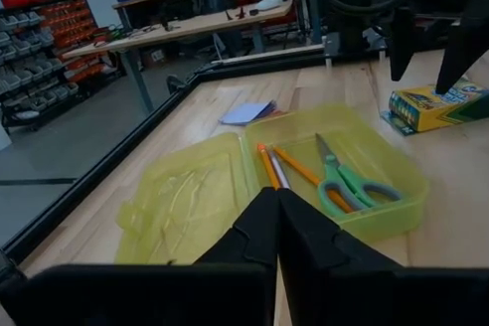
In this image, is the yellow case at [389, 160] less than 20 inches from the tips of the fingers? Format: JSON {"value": true}
